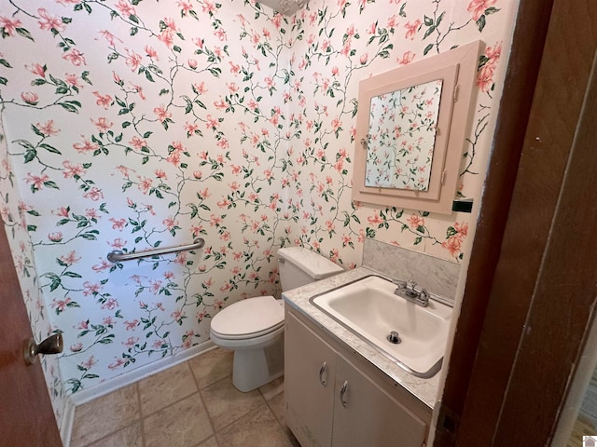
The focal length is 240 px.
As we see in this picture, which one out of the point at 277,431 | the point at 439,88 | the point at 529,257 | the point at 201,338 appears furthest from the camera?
the point at 201,338

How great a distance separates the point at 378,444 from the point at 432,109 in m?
1.21

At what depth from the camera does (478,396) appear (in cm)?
29

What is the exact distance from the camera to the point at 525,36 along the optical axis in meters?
0.24

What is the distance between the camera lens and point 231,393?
1.46m

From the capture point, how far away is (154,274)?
146 centimetres

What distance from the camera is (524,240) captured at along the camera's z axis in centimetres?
25

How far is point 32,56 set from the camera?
3.36 feet

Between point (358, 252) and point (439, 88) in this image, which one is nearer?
point (439, 88)

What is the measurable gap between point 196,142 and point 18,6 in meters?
0.80

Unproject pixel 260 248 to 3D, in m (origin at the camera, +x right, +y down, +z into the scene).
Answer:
(-0.29, 0.19, 1.86)

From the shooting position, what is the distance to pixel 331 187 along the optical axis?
150cm

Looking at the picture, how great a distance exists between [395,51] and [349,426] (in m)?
1.51

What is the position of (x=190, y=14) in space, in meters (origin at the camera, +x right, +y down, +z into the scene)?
(-0.58, -1.13, 1.30)

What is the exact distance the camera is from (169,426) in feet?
4.18

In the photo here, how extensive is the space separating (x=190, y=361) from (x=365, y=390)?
1.41 metres

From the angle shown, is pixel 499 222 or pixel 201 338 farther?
pixel 201 338

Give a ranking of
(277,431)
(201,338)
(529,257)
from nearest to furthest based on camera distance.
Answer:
(529,257)
(277,431)
(201,338)

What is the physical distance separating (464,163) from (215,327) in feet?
4.76

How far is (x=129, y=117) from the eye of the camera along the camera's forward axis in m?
1.25

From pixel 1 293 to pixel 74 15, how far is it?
1262mm

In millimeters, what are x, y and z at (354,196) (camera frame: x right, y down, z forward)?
(311, -152, 1337)

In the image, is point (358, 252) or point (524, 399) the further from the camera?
point (358, 252)
